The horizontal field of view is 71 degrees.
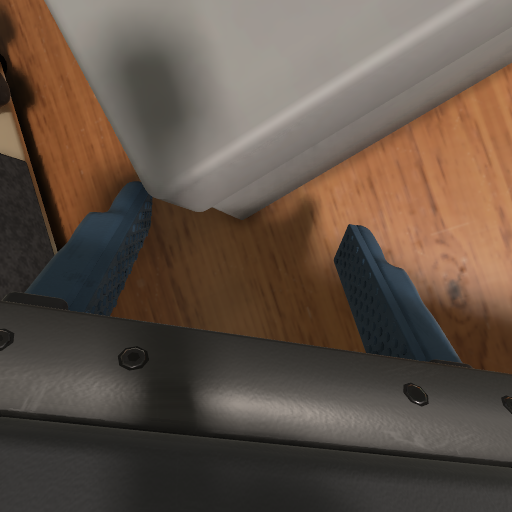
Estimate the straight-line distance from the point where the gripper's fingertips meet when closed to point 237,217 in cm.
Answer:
5.2

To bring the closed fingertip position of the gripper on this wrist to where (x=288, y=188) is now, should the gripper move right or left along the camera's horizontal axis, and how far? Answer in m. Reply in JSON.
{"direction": "right", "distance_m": 0.021}

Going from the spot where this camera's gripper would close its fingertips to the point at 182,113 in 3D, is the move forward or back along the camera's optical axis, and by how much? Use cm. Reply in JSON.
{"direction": "back", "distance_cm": 5.1}

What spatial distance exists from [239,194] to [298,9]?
0.075m

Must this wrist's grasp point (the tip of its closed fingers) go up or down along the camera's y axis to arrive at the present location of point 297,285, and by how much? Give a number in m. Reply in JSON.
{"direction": "down", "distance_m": 0.031}

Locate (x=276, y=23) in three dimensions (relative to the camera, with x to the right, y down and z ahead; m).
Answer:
(0.006, -0.063, 0.096)

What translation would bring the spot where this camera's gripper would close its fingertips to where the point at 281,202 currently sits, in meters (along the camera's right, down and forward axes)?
(0.018, -0.019, 0.064)

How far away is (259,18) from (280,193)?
10.9 centimetres

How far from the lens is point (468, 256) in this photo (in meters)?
0.200

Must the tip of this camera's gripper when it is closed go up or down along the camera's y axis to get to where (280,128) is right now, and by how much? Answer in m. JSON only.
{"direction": "up", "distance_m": 0.022}

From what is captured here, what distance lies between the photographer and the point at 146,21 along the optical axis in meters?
0.102

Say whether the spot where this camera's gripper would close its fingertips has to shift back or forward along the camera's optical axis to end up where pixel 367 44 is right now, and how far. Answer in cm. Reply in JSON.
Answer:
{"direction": "back", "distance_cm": 6.0}

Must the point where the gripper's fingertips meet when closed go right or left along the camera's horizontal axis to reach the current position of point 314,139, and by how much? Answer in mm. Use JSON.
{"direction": "right", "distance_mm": 23}

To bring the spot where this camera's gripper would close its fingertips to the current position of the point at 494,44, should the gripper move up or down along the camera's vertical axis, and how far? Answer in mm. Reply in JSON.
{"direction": "up", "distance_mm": 72}

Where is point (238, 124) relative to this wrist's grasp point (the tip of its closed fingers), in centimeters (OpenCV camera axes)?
(-0.2, -2.3, -5.4)

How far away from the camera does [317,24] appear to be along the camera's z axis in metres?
0.095

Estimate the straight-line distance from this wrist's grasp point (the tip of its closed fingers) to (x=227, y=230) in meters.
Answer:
0.071

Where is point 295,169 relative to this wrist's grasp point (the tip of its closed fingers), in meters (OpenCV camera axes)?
(0.021, -0.027, 0.015)

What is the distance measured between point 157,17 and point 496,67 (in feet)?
0.582

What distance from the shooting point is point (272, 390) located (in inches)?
2.31
